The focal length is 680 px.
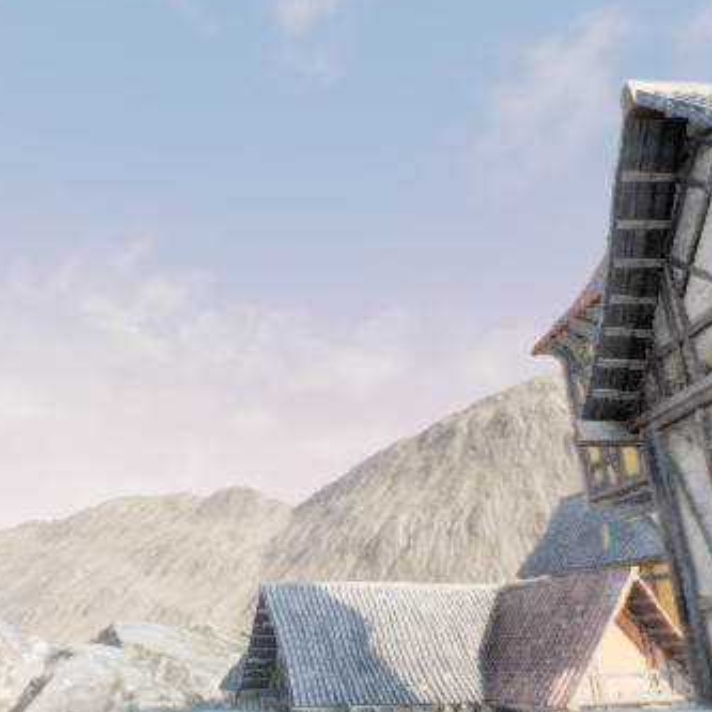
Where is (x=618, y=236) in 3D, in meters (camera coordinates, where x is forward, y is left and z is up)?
(7.79, -2.80, 1.27)

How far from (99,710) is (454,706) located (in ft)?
57.1

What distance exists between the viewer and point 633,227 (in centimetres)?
777

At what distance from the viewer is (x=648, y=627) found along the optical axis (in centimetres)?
1767

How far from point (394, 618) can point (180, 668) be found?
55.8ft

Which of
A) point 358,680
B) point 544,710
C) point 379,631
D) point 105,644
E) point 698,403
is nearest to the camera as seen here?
point 698,403

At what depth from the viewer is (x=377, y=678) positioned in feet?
55.8

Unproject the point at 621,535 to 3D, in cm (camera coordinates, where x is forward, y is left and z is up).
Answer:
(2248, -833, -581)

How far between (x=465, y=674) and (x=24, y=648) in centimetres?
1984

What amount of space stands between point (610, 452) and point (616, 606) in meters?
6.81

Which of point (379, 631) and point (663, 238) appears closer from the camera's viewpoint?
point (663, 238)

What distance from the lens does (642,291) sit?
799 cm

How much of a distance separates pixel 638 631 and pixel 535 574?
7049 mm

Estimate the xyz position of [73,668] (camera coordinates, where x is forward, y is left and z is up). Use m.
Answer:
(28.15, 12.34, -13.63)

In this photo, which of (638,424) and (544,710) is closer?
(638,424)

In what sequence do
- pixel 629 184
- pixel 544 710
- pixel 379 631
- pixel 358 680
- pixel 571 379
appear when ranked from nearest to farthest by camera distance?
pixel 629 184, pixel 571 379, pixel 544 710, pixel 358 680, pixel 379 631

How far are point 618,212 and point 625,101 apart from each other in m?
1.12

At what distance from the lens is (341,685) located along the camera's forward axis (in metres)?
16.4

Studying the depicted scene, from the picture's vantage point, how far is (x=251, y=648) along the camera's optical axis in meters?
19.2

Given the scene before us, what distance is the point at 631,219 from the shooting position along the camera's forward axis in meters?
7.78

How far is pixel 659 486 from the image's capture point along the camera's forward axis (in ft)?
25.7

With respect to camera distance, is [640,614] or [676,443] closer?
[676,443]

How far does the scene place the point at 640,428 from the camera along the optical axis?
8.24 meters
